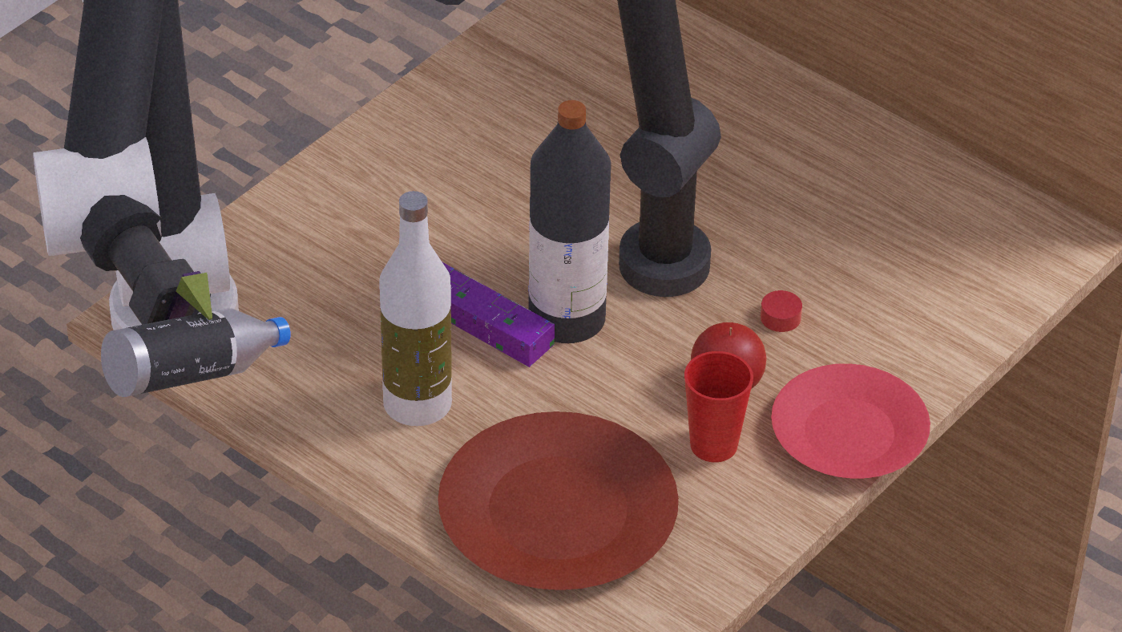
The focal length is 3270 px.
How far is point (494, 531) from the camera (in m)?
3.482
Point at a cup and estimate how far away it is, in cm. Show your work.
Location: (716, 403)
Endpoints: (718, 351), (718, 461)
Span in pixels = 461 - 351 = 110 px
Actual span ≈ 12.1 cm
Depth = focal length * actual span / span in pixels = 3270 * 12.1 / 110 = 359.7 cm
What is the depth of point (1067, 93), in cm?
376.9
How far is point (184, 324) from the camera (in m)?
3.308
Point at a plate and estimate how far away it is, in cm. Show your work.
Location: (558, 500)
Endpoints: (439, 493), (677, 508)
Span in pixels = sqrt((677 - 439)^2 + (508 - 493)^2) = 238 px
Actual span ≈ 25.6 cm
Depth = focal length * actual span / span in pixels = 3270 * 25.6 / 238 = 351.7 cm
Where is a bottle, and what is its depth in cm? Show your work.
Location: (415, 322)
Endpoints: (380, 309), (450, 307)
Span in pixels = sqrt((450 - 380)^2 + (309 - 307)^2) = 70 px
Actual span ≈ 7.5 cm
Depth = focal length * actual span / span in pixels = 3270 * 7.5 / 70 = 350.4 cm
